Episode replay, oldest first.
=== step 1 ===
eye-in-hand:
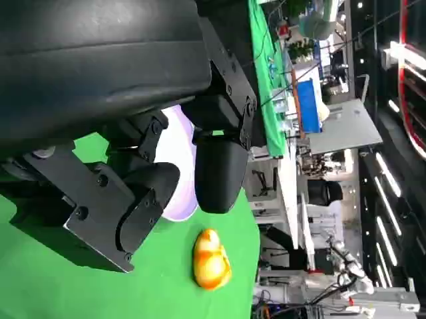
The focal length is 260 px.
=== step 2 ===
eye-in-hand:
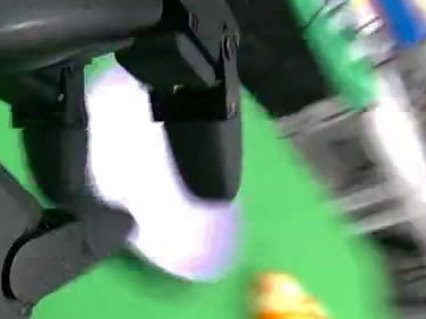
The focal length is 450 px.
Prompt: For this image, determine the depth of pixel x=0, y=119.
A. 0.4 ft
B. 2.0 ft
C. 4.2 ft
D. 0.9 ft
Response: D

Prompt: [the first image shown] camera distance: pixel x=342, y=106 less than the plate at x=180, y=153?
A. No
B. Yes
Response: A

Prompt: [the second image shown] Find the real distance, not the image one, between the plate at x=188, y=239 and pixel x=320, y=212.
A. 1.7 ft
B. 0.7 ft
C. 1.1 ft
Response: C

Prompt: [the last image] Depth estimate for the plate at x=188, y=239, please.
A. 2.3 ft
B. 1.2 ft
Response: B

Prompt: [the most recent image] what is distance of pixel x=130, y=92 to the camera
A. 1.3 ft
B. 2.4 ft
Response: A

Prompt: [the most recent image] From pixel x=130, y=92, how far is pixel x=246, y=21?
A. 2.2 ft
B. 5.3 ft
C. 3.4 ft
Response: A

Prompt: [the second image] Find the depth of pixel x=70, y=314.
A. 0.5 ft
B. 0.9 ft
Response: B

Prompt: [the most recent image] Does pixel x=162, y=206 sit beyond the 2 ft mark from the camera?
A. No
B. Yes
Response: A

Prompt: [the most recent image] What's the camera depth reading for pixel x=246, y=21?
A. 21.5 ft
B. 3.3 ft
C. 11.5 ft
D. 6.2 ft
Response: B

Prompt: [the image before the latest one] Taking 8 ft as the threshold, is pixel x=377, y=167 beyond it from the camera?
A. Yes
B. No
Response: A

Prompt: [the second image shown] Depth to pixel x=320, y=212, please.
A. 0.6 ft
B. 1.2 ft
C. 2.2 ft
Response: C

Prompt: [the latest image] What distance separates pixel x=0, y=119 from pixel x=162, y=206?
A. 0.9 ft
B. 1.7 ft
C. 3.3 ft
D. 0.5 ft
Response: D

